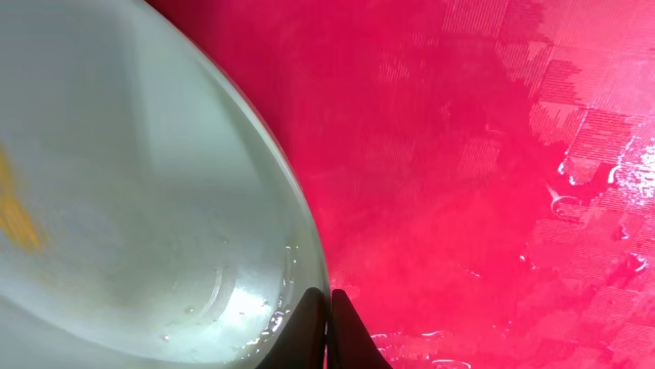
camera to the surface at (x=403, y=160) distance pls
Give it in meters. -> 0.093
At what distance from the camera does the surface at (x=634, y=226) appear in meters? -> 0.090
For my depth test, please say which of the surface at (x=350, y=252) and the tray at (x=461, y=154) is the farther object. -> surface at (x=350, y=252)
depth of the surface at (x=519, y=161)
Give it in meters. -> 0.088
